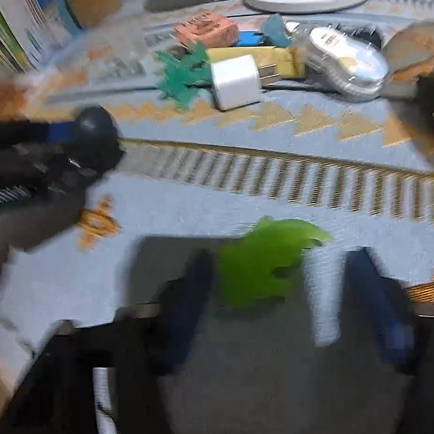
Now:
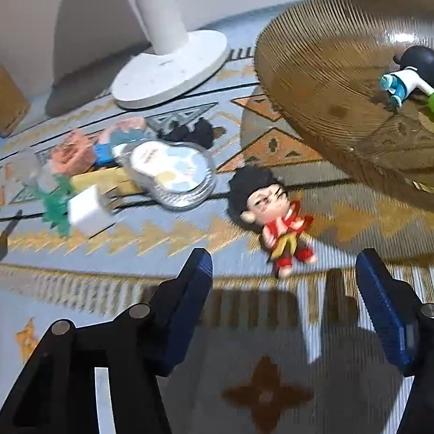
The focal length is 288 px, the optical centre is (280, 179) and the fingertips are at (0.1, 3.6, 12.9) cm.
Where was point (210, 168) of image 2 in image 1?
[389, 69]
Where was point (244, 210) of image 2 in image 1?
out of view
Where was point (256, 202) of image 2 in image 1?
out of view
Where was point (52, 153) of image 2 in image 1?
[175, 29]
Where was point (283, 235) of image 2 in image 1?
out of view
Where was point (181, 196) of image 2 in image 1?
[362, 84]
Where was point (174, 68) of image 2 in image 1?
out of view
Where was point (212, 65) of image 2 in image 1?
out of view
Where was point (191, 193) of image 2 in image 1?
[371, 84]
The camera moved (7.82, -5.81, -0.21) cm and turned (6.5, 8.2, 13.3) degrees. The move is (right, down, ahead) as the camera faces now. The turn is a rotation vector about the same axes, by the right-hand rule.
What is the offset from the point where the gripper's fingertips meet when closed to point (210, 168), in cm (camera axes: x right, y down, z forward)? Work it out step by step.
In image 1: (389, 69)
Lens distortion: large, but it mostly cancels out here
Corrected for the turn = (389, 69) rotated by (-6.5, -8.2, -13.3) degrees = (319, 92)
Disparity in x = 319 - 210 = 109 px
Pixels from centre = 319 - 280 = 39 px
Depth = (focal length × move right - pixels from centre × move ahead) / disparity = (288 × 7.82 - 39 × (-0.21)) / 109 = (2252.16 - (-8.19)) / 109 = 2260.35 / 109 = 20.7 cm
Right of the camera = (x - centre x) × depth / focal length = (210 - 280) × 20.7 / 288 = -5.0 cm
Down from the camera = (y - centre y) × depth / focal length = (168 - 179) × 20.7 / 288 = -0.8 cm
From the fingertips = (right, down, depth) - fingertips = (-5.0, -0.8, 20.7) - (0.1, 3.6, 12.9) = (-5.1, -4.4, 7.8) cm
If I closed now, would that point be between the fingertips? no
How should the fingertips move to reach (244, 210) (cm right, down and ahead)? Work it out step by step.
In image 1: out of view, so can't triangulate
Depth by eye ≈ 15.9 cm
Right of the camera = (x - centre x) × depth / focal length = (244 - 280) × 15.9 / 288 = -2.0 cm
Down from the camera = (y - centre y) × depth / focal length = (210 - 179) × 15.9 / 288 = 1.7 cm
From the fingertips = (right, down, depth) - fingertips = (-2.0, 1.7, 15.9) - (0.1, 3.6, 12.9) = (-2.1, -1.9, 3.0) cm
If I closed now, would that point be between the fingertips? no
